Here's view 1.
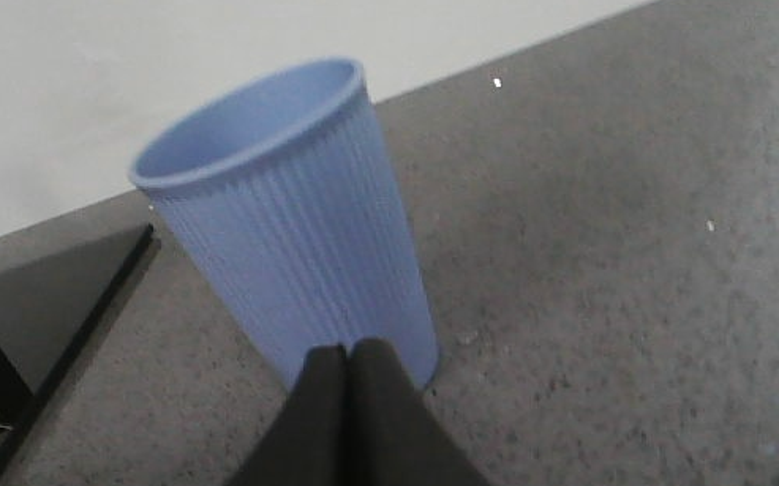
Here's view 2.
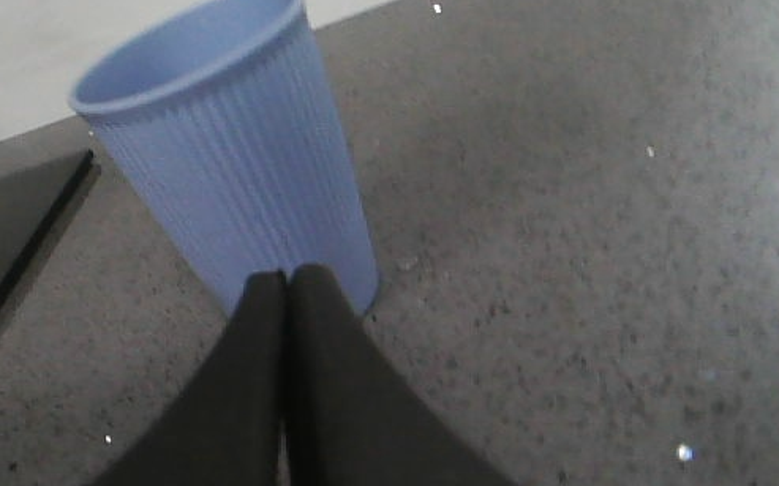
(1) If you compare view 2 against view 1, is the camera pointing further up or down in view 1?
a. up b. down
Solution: a
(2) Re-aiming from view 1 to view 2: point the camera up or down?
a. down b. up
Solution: a
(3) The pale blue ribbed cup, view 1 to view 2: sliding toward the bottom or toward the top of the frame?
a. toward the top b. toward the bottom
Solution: a
